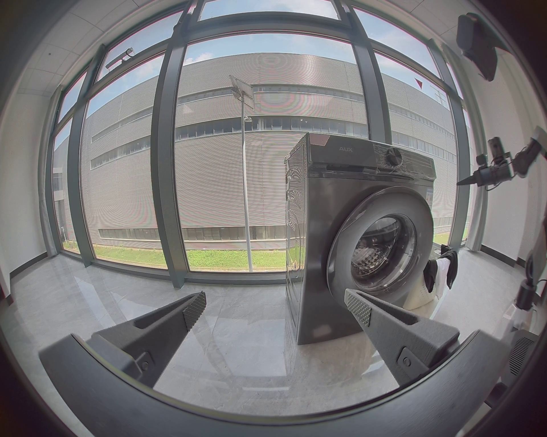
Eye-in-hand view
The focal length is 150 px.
I'd like to know the distance between the spot at pixel 192,279 and the spot at pixel 330,150. Measure in cm. Return JSON.
=> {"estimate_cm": 124.5}
Which is farther from the spot the photo was taken from, the spot at pixel 202,256 or the spot at pixel 218,317? Return JSON.
=> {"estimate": "spot at pixel 202,256"}
please estimate depth for the spot at pixel 395,148
Measure in cm. Return JSON.
=> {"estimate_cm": 39.0}
The spot at pixel 198,226 is how far from the camera (cm)? Return JSON.
=> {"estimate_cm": 104.7}
